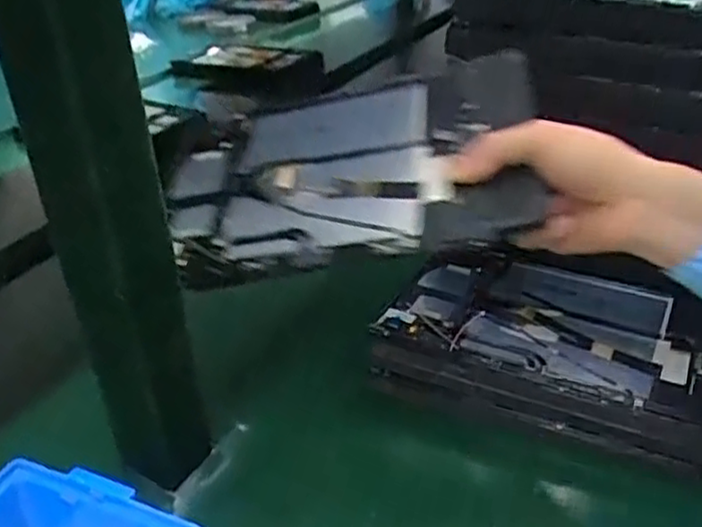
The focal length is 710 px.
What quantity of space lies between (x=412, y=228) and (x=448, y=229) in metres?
0.024

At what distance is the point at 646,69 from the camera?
472mm

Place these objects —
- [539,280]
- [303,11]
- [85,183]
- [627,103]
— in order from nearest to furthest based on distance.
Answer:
[85,183]
[627,103]
[539,280]
[303,11]

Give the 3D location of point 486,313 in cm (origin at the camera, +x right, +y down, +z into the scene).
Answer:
(10.2, 3.7, 53.0)

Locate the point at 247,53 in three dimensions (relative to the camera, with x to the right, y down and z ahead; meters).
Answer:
(-0.202, -0.413, 1.409)

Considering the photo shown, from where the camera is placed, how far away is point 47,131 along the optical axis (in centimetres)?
34.3

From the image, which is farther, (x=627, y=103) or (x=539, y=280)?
(x=539, y=280)

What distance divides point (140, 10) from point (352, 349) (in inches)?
65.83

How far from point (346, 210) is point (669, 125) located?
0.810ft

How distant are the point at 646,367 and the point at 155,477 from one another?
330 millimetres

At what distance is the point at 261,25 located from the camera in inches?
69.24

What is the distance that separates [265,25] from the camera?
1.757 meters

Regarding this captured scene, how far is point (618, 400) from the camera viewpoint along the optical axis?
44.7 cm

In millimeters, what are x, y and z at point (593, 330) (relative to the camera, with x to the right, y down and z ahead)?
(177, 49, 511)

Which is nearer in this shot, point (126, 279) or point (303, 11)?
point (126, 279)

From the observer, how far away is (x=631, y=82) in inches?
18.91

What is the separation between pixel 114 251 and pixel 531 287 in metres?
0.335

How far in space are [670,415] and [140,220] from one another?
1.102 feet

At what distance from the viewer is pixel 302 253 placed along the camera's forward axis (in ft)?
1.493

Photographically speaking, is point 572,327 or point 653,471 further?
point 572,327

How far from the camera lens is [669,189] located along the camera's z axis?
40.1 cm

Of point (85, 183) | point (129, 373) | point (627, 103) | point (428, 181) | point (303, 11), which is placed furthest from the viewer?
point (303, 11)

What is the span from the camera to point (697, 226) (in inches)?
15.94
